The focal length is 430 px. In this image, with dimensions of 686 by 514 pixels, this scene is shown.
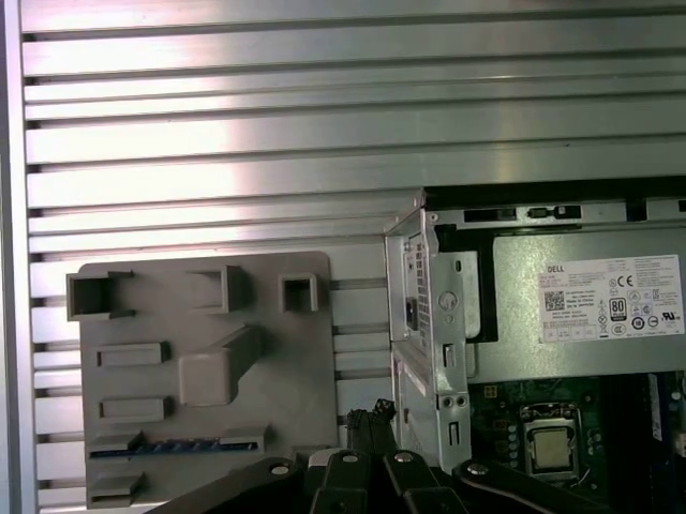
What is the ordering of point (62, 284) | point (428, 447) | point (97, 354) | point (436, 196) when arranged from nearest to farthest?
point (436, 196) < point (428, 447) < point (97, 354) < point (62, 284)

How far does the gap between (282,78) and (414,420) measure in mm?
306

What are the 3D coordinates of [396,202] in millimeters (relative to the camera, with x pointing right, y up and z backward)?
(49, 54, -381)

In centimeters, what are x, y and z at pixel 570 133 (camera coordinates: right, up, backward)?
(21.0, 11.9, -38.6)

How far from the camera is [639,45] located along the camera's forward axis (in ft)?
1.28

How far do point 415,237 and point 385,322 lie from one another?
9.8cm

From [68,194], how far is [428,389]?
0.35 metres

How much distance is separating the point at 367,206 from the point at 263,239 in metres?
0.10

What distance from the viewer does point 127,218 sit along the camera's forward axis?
0.38 m

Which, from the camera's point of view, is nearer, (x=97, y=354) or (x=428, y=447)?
(x=428, y=447)

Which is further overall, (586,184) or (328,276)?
(328,276)

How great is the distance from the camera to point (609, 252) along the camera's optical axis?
223 millimetres

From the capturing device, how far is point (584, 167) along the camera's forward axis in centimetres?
38.6

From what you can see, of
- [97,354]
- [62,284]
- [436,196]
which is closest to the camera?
[436,196]

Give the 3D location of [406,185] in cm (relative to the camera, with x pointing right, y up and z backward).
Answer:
(5.9, 6.9, -38.1)

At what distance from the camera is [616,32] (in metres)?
0.39

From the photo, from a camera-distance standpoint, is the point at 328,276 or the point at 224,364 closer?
the point at 224,364

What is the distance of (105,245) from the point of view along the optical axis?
37.6 cm

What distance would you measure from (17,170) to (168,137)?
5.42 inches

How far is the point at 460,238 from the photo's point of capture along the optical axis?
212mm

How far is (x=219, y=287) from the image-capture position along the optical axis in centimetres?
36.9

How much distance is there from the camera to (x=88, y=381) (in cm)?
36.3

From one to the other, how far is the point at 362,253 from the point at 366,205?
43 mm
